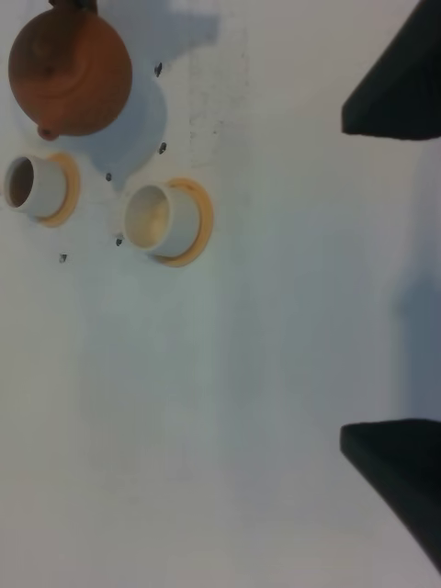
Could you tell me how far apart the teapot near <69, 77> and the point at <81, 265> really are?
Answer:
7.7 inches
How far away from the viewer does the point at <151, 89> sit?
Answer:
18.8 inches
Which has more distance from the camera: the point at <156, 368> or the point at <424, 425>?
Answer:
the point at <156, 368>
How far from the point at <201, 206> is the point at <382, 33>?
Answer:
7.8 inches
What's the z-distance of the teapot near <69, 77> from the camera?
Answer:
15.3 inches
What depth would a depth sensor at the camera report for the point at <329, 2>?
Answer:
14.9 inches
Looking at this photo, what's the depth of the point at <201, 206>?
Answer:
16.8 inches
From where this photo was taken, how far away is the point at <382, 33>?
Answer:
14.0 inches
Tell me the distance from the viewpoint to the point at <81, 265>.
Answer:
20.2 inches
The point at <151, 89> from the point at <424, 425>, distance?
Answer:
18.2 inches
